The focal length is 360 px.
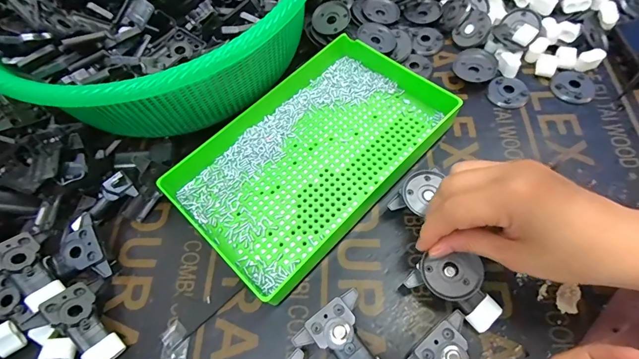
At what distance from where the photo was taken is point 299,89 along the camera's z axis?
38.1 cm

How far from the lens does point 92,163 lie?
0.336 m

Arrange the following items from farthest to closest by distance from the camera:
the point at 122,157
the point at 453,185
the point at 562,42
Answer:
the point at 562,42 > the point at 122,157 > the point at 453,185

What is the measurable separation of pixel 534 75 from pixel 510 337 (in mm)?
270

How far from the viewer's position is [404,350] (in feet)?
0.884

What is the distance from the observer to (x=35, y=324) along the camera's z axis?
27.3 centimetres

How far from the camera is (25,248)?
299 mm

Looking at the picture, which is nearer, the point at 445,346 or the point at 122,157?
the point at 445,346

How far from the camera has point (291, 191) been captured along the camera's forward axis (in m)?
0.328

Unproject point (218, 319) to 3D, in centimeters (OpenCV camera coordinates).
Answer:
(-8.2, 11.3, 29.1)

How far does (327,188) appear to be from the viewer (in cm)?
32.6

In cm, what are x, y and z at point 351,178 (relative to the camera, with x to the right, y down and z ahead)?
(2.9, -0.1, 33.0)

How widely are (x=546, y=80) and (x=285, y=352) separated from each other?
1.212ft

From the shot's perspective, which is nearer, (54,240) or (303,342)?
(303,342)

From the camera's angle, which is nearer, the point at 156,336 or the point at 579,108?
the point at 156,336

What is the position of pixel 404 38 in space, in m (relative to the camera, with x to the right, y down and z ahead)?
(0.095, -0.158, 0.404)

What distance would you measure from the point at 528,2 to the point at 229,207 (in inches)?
15.43

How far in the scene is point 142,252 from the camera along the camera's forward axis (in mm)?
326

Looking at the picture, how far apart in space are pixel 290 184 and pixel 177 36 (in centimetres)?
17.8

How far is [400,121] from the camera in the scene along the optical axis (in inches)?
14.06

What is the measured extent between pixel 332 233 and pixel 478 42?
0.271m

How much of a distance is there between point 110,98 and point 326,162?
181 millimetres

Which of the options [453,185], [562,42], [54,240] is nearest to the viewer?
[453,185]
